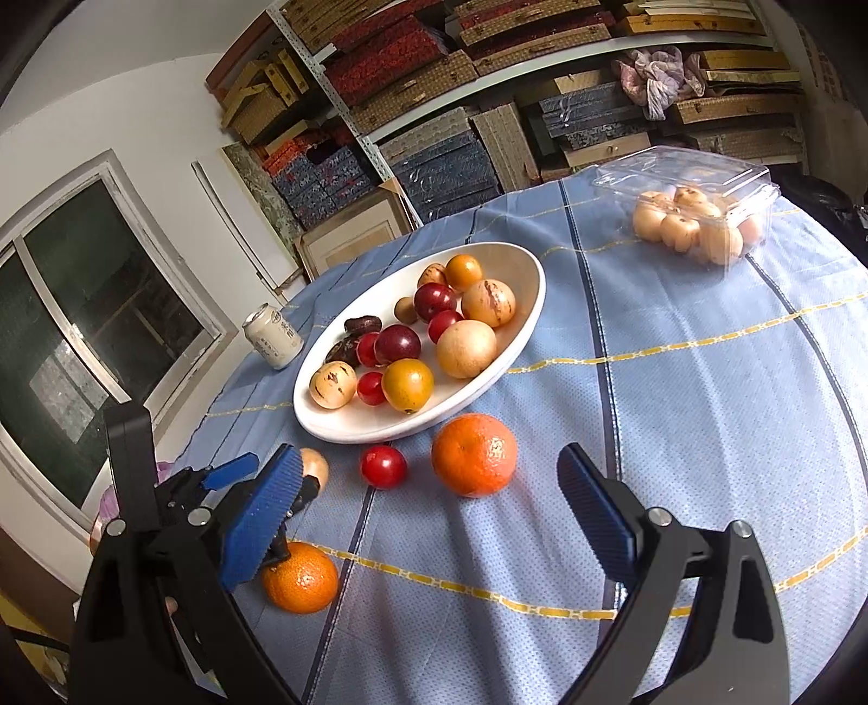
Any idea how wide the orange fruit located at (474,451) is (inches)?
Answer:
1.8 inches
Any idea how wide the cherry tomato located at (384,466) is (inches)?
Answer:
1.2 inches
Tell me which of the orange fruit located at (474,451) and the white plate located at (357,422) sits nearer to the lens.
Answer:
the orange fruit
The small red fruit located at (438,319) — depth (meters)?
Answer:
0.272 meters
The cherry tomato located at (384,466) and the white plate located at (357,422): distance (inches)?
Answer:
2.8 inches
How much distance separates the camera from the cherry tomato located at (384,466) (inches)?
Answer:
7.8 inches
